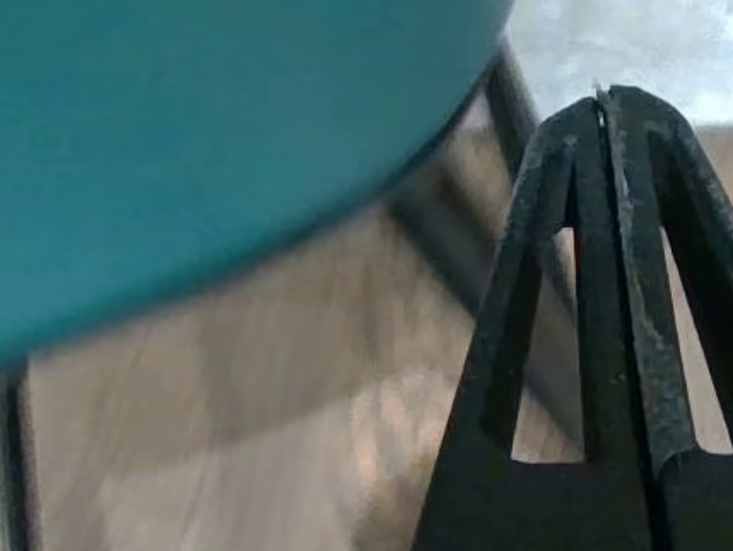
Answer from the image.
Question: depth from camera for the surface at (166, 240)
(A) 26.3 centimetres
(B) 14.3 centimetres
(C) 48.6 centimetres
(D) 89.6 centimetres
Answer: A

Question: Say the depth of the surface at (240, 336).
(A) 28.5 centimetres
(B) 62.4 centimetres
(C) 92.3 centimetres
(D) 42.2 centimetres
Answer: C

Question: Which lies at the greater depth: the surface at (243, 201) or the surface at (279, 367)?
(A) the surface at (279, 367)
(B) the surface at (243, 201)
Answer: A

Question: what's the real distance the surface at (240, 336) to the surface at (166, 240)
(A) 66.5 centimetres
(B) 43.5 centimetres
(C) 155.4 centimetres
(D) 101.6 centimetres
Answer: A

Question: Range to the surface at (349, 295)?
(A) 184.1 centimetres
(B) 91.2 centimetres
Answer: B

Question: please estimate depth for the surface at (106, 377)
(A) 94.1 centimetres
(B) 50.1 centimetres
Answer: A

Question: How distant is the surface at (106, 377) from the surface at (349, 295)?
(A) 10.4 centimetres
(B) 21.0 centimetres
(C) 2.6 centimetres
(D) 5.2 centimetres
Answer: B

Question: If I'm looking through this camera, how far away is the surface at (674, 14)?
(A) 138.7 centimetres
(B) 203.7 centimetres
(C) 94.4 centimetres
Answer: C

